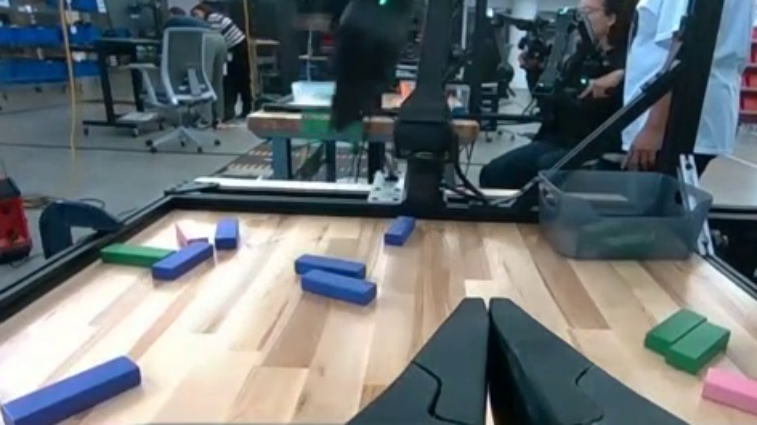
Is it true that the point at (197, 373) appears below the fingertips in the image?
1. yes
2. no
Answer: 1
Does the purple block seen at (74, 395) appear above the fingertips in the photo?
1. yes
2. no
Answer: 2
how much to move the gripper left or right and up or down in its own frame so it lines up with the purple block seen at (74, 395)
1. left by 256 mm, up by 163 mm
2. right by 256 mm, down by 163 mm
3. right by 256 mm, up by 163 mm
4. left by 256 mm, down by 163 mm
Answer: 4
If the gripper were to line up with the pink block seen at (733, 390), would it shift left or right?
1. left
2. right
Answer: 2
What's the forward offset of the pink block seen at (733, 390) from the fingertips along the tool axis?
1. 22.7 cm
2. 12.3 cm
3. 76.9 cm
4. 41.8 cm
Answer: 1
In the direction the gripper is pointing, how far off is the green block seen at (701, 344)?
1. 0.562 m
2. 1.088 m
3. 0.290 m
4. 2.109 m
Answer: 3
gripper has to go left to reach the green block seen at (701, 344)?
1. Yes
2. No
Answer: 2
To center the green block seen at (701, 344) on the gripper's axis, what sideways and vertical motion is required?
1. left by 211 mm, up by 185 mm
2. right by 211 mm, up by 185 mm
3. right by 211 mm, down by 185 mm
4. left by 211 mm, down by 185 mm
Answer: 3
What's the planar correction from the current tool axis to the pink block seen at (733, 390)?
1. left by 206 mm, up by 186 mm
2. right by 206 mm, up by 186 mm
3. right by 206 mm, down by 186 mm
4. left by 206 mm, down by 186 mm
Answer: 3
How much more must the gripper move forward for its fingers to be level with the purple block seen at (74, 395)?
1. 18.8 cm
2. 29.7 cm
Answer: 1
